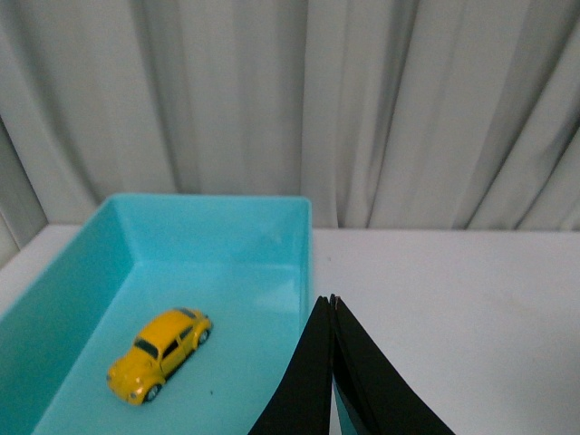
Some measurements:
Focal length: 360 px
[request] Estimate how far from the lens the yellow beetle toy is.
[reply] around 313 mm
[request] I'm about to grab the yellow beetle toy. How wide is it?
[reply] around 47 mm
